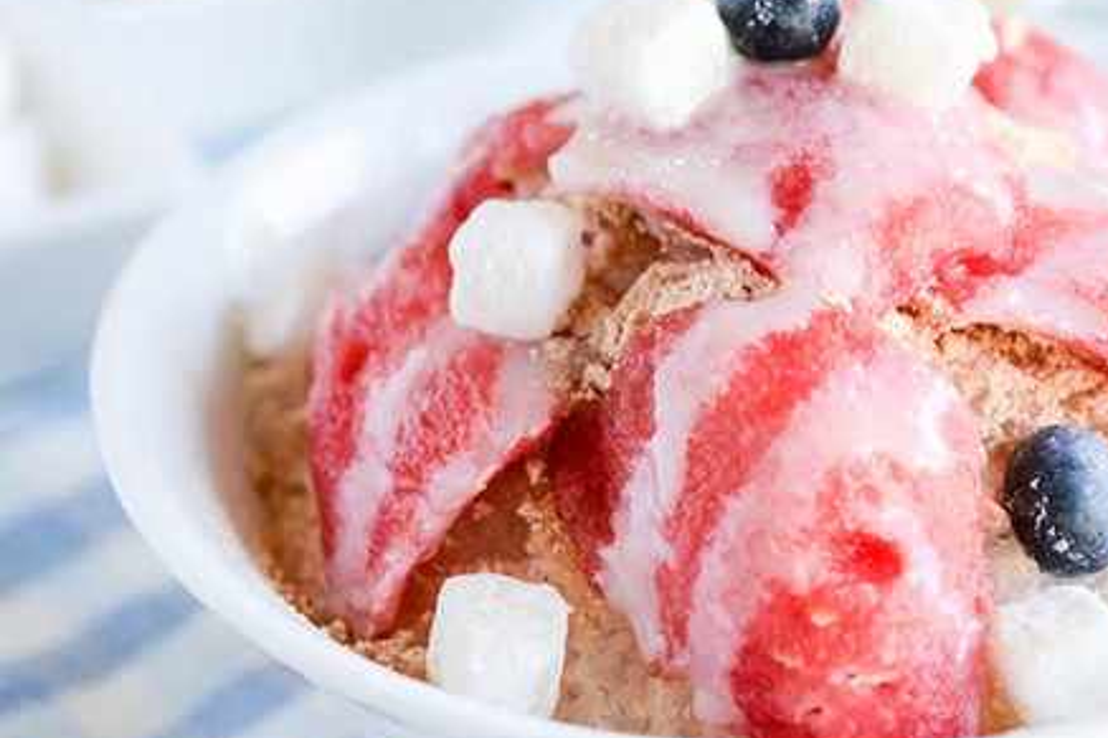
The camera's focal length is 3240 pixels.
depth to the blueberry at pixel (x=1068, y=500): 0.290 meters.
